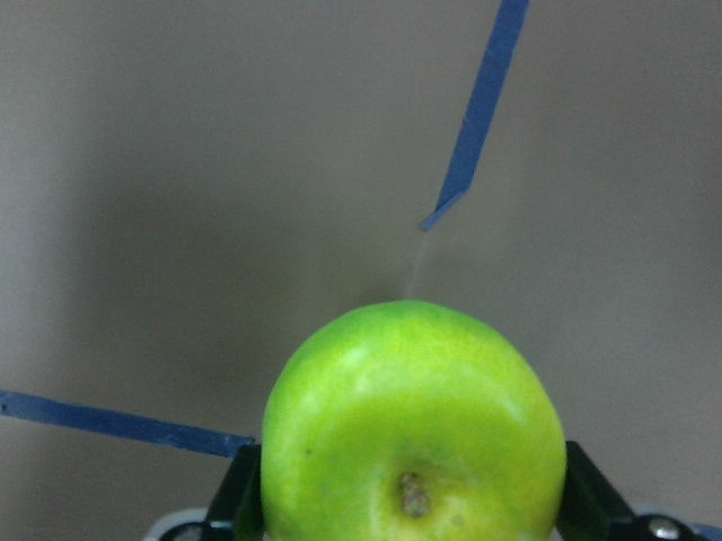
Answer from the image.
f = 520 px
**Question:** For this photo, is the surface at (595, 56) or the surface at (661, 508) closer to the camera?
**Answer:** surface at (595, 56)

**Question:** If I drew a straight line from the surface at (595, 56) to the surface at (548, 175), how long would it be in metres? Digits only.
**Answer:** 0.043

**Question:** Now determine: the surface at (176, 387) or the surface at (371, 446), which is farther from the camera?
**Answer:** surface at (176, 387)

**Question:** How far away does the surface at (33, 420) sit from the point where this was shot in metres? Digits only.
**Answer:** 0.189

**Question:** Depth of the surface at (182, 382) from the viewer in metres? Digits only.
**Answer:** 0.191

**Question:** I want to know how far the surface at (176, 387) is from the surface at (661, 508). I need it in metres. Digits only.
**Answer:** 0.208

